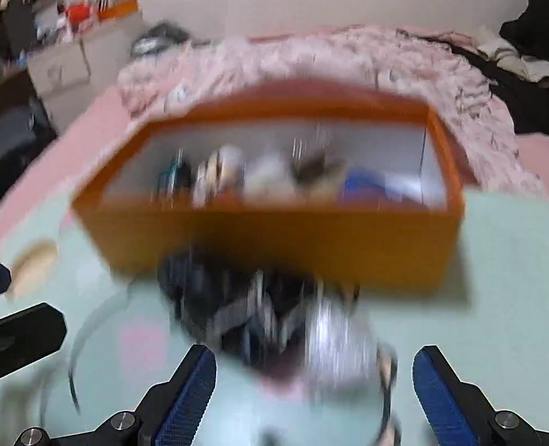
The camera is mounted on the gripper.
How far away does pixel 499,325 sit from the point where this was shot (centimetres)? I'd estimate 16.0 cm.
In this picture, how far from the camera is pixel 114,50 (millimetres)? It's roughly 1158 mm from the lens.
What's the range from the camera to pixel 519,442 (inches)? 1.9 in or so.
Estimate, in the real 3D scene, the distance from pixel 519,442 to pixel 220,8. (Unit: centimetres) roughly 144.2 cm
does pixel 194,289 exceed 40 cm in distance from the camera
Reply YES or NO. NO.
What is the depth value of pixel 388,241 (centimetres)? Approximately 16.2 cm.
